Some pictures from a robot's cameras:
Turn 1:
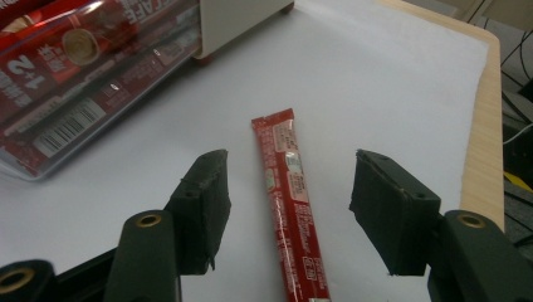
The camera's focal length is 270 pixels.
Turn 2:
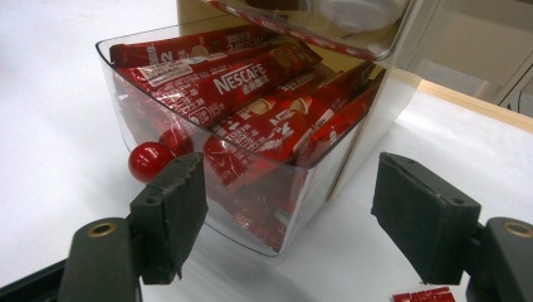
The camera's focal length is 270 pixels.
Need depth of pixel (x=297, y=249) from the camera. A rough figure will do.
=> The estimated depth of pixel (x=297, y=249) from the camera is 6 inches.
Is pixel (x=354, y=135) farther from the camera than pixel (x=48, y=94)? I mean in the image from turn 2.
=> No
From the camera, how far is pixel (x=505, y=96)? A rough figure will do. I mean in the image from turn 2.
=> In camera coordinates, pixel (x=505, y=96) has a depth of 50 inches.
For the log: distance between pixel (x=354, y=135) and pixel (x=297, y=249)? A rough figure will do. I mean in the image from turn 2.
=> Pixel (x=354, y=135) and pixel (x=297, y=249) are 3 inches apart.
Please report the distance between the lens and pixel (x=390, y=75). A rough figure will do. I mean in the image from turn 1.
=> Pixel (x=390, y=75) appears at a camera distance of 9 inches.
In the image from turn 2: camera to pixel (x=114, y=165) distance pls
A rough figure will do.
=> Seen from the camera, pixel (x=114, y=165) lies at a depth of 7 inches.
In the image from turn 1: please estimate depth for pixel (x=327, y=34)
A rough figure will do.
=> The z-distance from the camera to pixel (x=327, y=34) is 10 inches.
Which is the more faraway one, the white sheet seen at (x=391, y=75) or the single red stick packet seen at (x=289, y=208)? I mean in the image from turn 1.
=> Comparing the single red stick packet seen at (x=289, y=208) and the white sheet seen at (x=391, y=75), the more distant object is the white sheet.
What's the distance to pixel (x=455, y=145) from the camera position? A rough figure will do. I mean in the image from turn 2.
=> The distance from the camera to pixel (x=455, y=145) is 10 inches.
